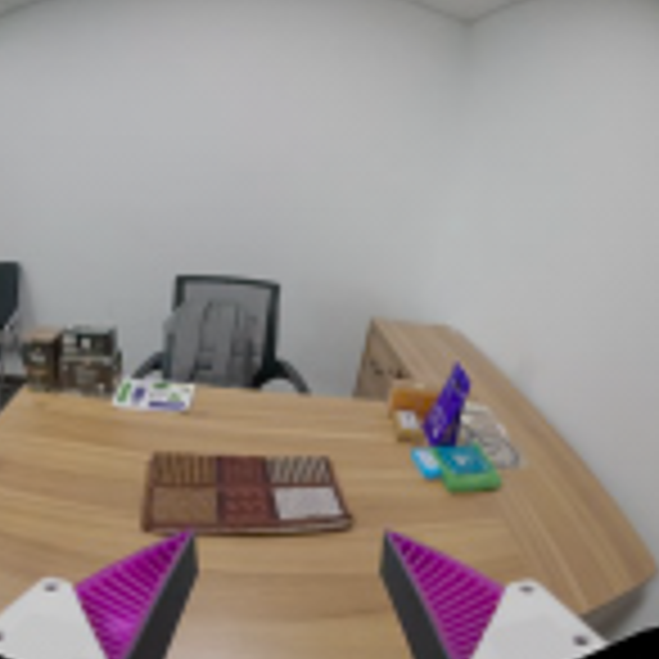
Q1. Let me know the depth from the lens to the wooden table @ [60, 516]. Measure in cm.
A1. 47.8 centimetres

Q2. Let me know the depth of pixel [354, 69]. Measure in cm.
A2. 170.0 centimetres

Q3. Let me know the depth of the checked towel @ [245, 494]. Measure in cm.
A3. 62.7 centimetres

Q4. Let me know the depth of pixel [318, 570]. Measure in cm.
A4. 51.8 centimetres

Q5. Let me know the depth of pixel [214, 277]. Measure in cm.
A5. 149.2 centimetres

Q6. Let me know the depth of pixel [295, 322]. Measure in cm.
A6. 209.7 centimetres

